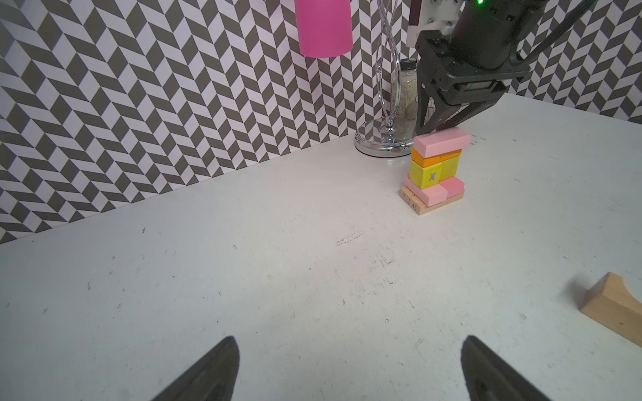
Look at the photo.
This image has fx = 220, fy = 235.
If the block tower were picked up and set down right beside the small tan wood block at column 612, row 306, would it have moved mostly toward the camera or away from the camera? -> toward the camera
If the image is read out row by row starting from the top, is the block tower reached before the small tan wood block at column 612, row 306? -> yes
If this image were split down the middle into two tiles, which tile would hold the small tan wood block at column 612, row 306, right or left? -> right
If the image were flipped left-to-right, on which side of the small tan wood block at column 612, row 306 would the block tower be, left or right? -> right
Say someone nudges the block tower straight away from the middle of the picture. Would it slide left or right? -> right
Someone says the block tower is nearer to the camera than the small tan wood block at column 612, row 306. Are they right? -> no
